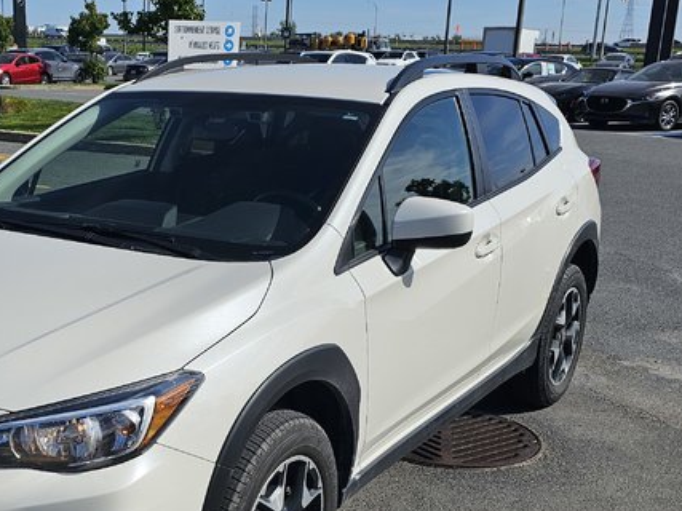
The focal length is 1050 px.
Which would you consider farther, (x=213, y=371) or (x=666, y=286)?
(x=666, y=286)

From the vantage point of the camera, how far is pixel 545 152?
5481 millimetres

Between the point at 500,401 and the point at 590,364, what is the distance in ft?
3.47

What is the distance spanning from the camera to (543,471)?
479 centimetres

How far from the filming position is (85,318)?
278cm

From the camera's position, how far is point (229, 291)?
2.98 metres

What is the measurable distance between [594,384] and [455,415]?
79.3 inches

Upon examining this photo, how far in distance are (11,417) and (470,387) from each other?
2436 mm

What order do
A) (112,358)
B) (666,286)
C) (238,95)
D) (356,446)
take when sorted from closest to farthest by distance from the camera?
(112,358), (356,446), (238,95), (666,286)

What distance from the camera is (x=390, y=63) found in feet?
16.0

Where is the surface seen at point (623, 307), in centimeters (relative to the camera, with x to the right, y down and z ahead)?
(202, 40, 806)

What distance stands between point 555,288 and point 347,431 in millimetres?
2244

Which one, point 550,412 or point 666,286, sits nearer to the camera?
point 550,412

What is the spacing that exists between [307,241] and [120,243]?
61 cm

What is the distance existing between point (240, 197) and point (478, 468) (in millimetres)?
1816

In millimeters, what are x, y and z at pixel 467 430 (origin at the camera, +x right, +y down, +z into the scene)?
(607, 856, 5226)

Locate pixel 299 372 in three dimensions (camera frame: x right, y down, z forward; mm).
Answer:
(-118, 334, 2999)

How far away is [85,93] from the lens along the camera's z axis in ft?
121

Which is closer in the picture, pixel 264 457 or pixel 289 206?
pixel 264 457

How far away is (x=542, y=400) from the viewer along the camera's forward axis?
5.51 meters

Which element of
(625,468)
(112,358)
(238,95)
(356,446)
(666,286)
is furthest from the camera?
(666,286)

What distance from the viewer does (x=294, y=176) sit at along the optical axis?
12.2ft

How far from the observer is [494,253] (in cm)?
446
